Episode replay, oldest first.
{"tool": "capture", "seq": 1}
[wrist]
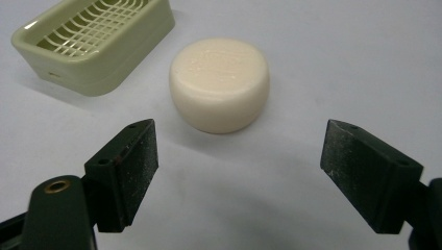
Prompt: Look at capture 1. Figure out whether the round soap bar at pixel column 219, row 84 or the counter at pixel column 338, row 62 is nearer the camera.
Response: The round soap bar

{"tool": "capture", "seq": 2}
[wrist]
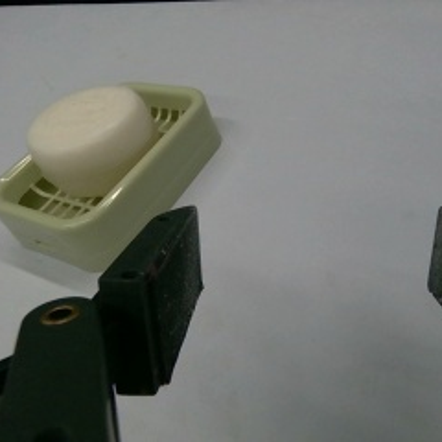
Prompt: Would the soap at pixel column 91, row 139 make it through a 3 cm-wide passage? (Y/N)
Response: N

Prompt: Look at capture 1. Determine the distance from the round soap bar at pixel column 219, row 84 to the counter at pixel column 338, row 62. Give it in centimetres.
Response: ~12.2 cm

